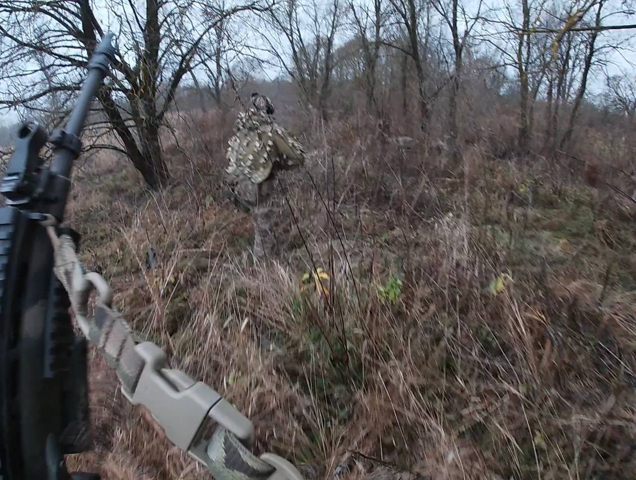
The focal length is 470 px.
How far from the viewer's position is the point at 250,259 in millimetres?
4414

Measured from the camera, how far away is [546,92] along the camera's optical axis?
32.9 ft

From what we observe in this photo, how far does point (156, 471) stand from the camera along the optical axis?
7.23 ft

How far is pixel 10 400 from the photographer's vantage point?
0.90m

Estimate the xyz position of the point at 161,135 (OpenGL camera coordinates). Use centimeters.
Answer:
(-278, 186, -838)

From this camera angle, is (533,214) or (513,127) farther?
(513,127)

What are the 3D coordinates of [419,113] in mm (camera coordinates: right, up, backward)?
(1986, 2493, -9258)

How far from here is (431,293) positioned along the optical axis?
118 inches

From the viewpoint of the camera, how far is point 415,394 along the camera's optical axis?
96.7 inches

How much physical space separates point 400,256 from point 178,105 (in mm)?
5609

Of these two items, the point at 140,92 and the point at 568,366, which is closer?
the point at 568,366

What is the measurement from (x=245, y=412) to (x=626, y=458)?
5.83ft

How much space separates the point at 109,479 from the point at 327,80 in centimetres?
1353

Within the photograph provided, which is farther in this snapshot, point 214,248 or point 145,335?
point 214,248

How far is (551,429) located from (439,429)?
51 cm

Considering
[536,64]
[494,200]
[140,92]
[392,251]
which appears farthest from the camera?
[536,64]

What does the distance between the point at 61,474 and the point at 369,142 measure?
22.2 ft

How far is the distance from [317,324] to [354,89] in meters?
12.1

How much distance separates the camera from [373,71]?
12.9 meters

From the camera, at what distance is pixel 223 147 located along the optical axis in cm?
754

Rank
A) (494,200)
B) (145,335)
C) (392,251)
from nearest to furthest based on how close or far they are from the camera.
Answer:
(145,335) → (392,251) → (494,200)

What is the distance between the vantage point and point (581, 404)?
7.42 feet

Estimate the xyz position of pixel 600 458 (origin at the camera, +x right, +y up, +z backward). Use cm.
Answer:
(124, -96, -208)
